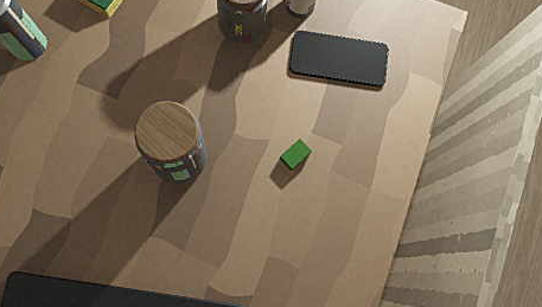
(1) Give the depth of the block at (295, 154) relative to the camera. In metres, please.
Solution: 0.726
(2) Which object has the greater depth, the jar at (242, 1) or the phone at (339, 58)?
Solution: phone
(3) Looking from the camera, how much further away is the spot at (158, 90) than the spot at (199, 135), in metres?
Solution: 0.139
(4) what depth is the can at (6, 20) at
In metres, please.
Solution: 0.641
(5) What distance is the spot at (171, 129) from the camera at, in metres?
Solution: 0.595
